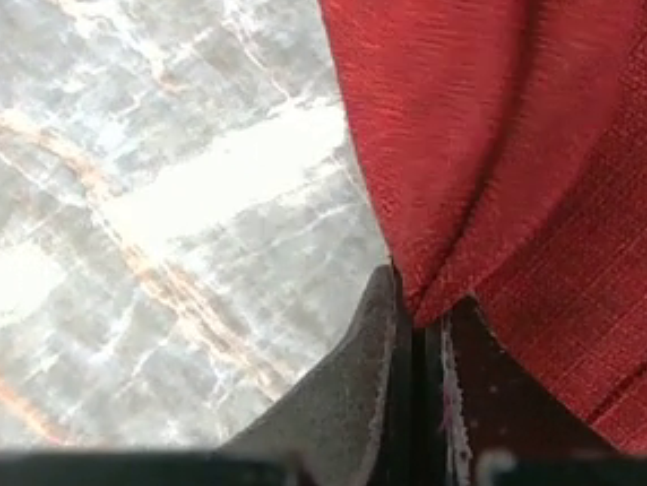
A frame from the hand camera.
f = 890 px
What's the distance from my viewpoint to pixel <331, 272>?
I'd estimate 160 mm.
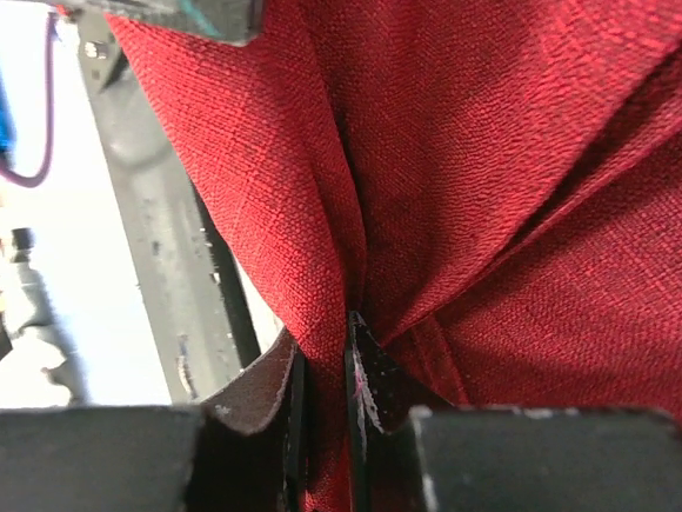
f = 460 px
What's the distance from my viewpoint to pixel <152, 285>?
I'd estimate 292 mm.
